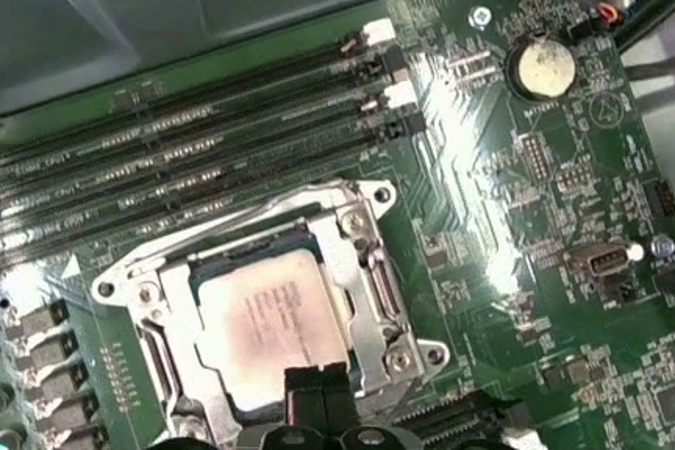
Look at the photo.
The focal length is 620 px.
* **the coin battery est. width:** 2.4 cm
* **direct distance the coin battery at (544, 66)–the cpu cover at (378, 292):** 9.3 cm
